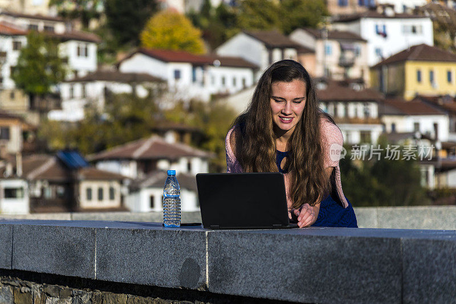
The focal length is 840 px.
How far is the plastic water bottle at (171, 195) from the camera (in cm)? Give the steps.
Edges: (171, 169), (172, 227)
Physical size ≈ 32.7 cm
Size in pixels = √((172 - 171)² + (227 - 169)²) = 58 px
Depth = focal length × physical size / size in pixels = 840 × 32.7 / 58 = 473.6 cm
